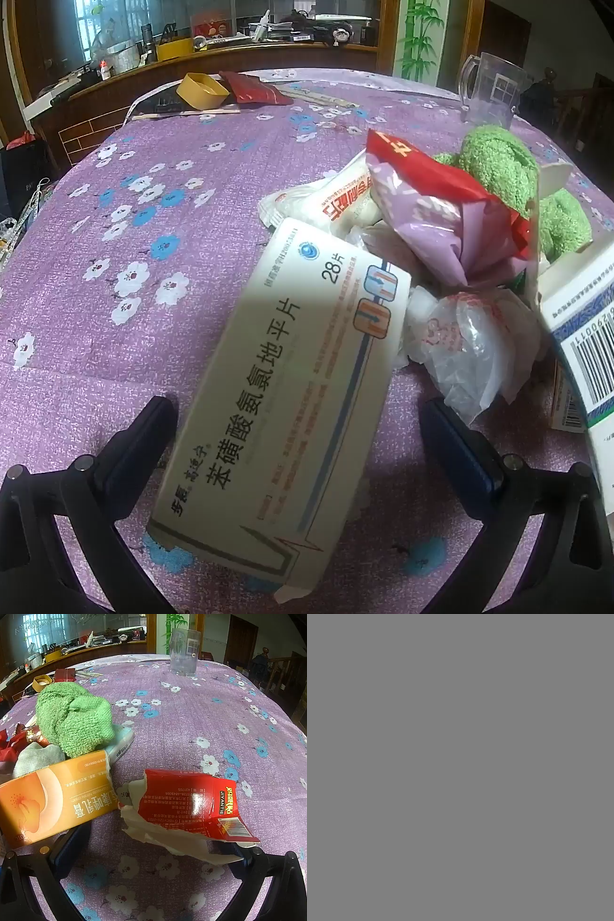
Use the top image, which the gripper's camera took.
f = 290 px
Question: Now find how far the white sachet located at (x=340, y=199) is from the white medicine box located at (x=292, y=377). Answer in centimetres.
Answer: ~11.5 centimetres

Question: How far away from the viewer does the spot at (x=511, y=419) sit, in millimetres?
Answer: ~108 millimetres

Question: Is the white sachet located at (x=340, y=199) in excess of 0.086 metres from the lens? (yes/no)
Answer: yes

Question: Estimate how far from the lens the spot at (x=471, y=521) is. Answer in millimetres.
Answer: ~82 millimetres

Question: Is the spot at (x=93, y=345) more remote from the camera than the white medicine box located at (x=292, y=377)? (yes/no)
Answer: yes

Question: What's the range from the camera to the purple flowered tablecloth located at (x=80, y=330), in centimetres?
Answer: ~12.9 centimetres

